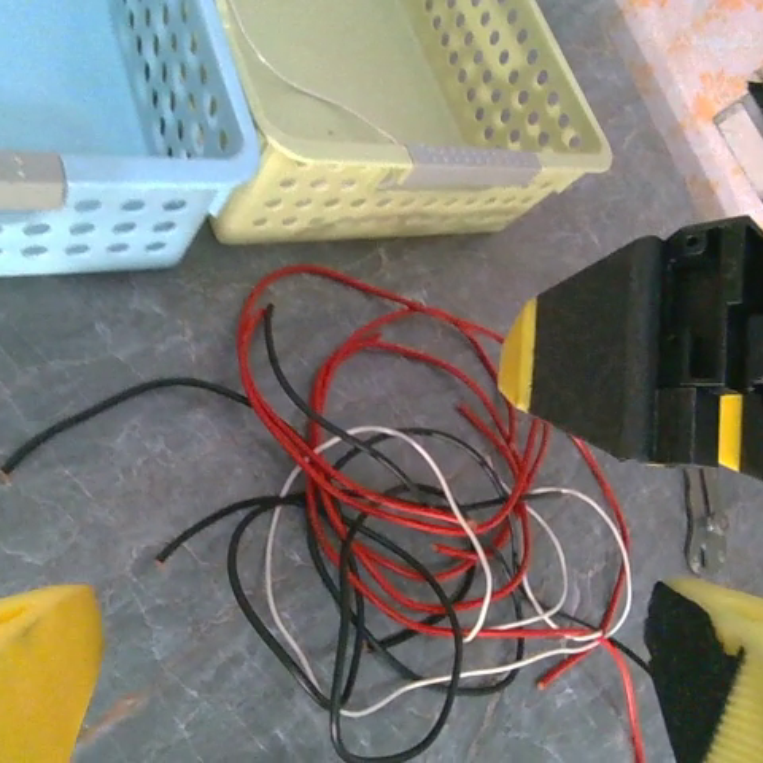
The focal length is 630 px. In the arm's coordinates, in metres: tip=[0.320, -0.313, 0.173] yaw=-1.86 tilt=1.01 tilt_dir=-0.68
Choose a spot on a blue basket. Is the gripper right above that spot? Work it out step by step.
Blue basket: pixel (120, 88)
Where the gripper would land: (140, 654)
Gap right in the image ≈ -0.048 m
Gap up in the image ≈ 0.243 m
Image right, in the arm's axes = (cos(yaw), sin(yaw)) = (cos(-1.86), sin(-1.86)) = (-0.285, -0.958)
Image up, in the arm's axes = (-sin(yaw), cos(yaw)) = (0.958, -0.285)
Move = gap right × image right + gap up × image up = -0.048 × (-0.285, -0.958) + 0.243 × (0.958, -0.285) = (0.246, -0.023) m
Target = tip + move = (0.320, -0.313) + (0.246, -0.023) = (0.566, -0.336) m
Length of the move = √(0.246² + (-0.023)²) = 0.247 m
Lined up (within 0.02 m)? 0.247 ≥ 0.02, so no
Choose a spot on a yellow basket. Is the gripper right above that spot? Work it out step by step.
Yellow basket: pixel (417, 118)
Where the gripper would land: (140, 654)
Gap right in the image ≈ 0.120 m
Gap up in the image ≈ 0.312 m
Image right, in the arm's axes = (cos(yaw), sin(yaw)) = (cos(-1.86), sin(-1.86)) = (-0.285, -0.958)
Image up, in the arm's axes = (-sin(yaw), cos(yaw)) = (0.958, -0.285)
Move = gap right × image right + gap up × image up = 0.120 × (-0.285, -0.958) + 0.312 × (0.958, -0.285) = (0.265, -0.204) m
Target = tip + move = (0.320, -0.313) + (0.265, -0.204) = (0.585, -0.517) m
Length of the move = √(0.265² + (-0.204)²) = 0.334 m
Lined up (within 0.02 m)? 0.334 ≥ 0.02, so no
